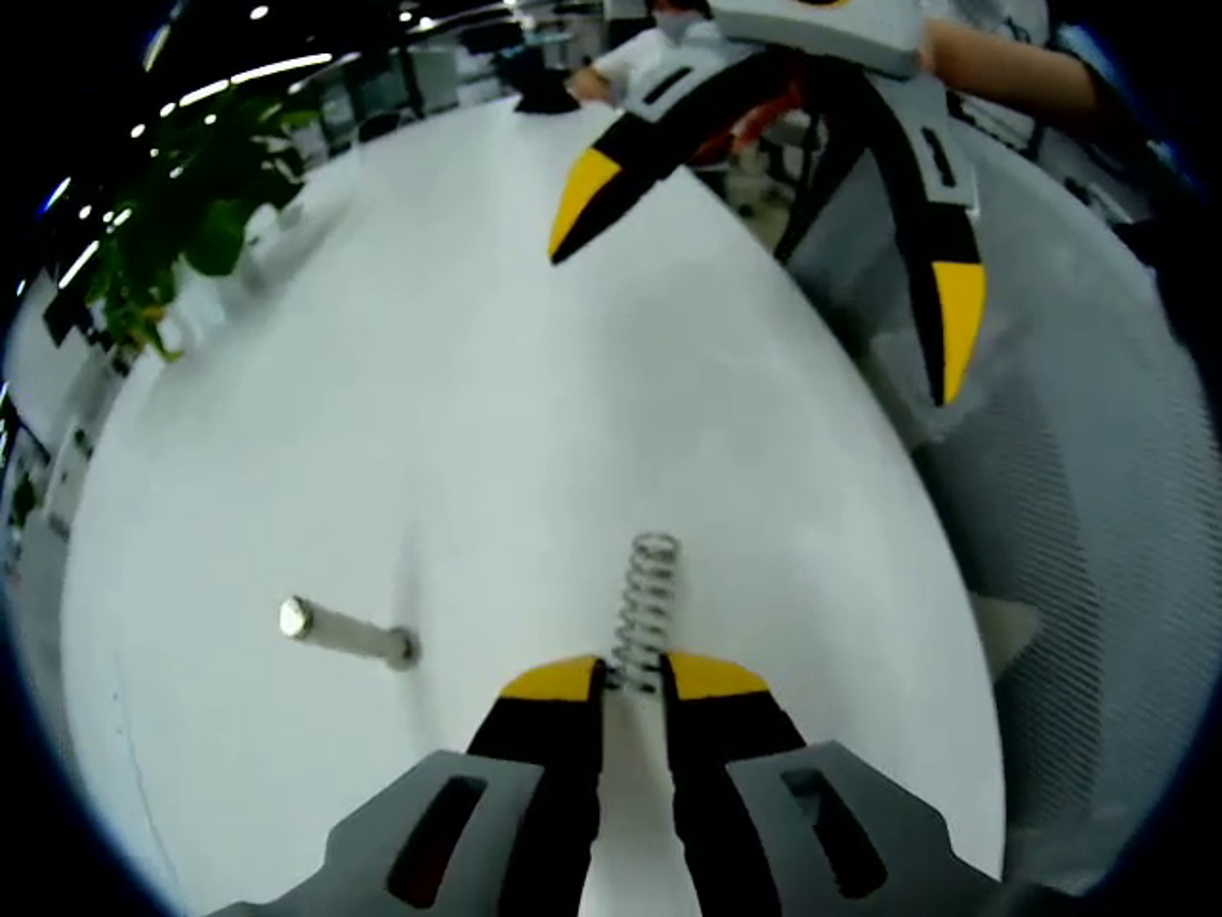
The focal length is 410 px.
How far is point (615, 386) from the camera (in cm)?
17.7
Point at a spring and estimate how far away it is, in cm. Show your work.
Pixel: (648, 602)
Edges: (619, 607), (673, 619)
Apparent size = √((673 - 619)² + (619 - 607)²) = 55 px
Physical size ≈ 1.8 cm
Depth = focal length × physical size / apparent size = 410 × 1.8 / 55 = 13.4 cm
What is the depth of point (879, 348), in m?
0.177
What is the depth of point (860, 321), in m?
0.187
